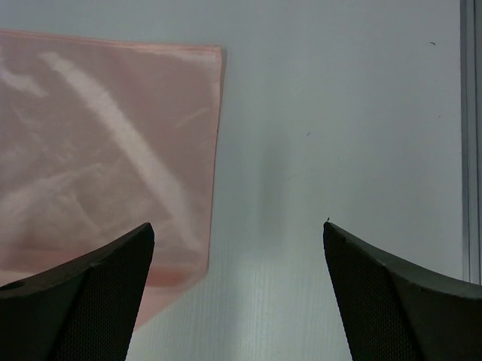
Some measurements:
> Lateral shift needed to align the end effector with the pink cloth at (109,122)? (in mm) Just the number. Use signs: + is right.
-139
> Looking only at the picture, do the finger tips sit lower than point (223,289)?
no
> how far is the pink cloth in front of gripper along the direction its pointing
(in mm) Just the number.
177
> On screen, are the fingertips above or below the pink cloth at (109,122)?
below
